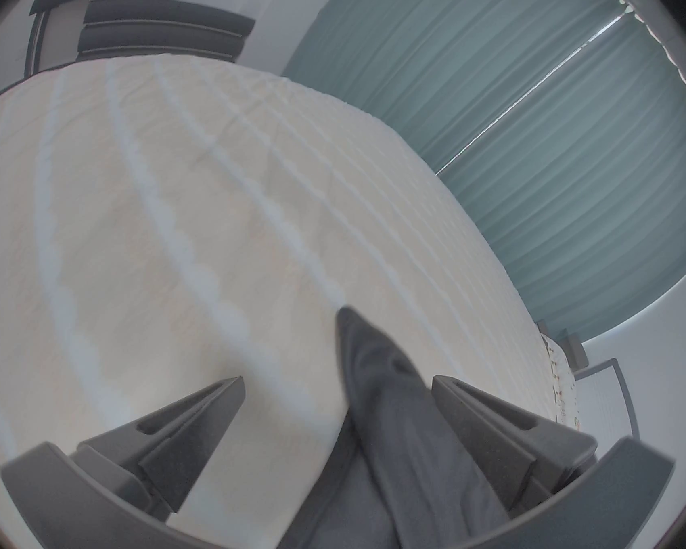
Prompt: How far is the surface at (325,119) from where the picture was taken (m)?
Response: about 0.386 metres

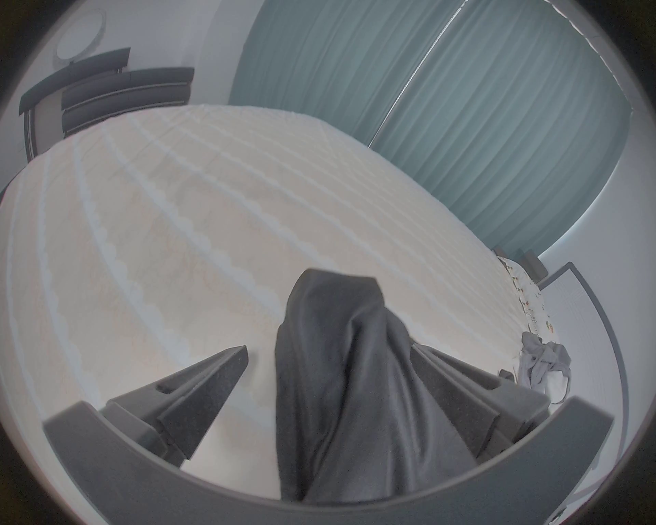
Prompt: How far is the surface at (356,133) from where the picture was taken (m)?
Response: about 1.178 metres

